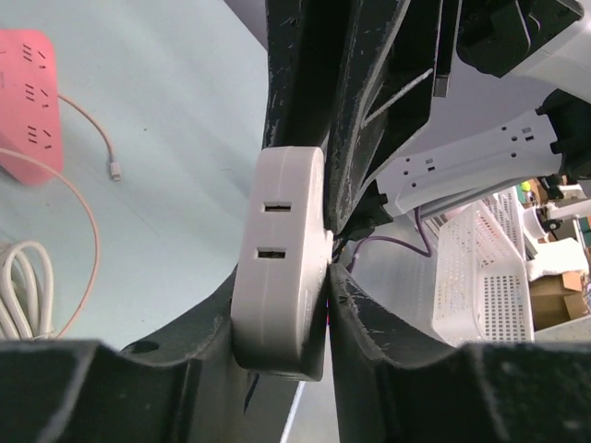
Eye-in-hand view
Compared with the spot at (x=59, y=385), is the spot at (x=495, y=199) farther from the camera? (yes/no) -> Yes.
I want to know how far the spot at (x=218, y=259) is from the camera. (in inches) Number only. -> 18.9
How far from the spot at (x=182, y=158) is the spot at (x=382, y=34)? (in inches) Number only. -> 16.1
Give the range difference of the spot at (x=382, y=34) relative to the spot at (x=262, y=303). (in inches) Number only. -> 0.9
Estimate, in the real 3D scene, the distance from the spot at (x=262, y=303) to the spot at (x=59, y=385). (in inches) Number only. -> 2.8
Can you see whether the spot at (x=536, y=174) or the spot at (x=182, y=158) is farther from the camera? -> spot at (x=182, y=158)
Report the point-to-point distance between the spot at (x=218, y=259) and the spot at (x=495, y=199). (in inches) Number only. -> 36.8
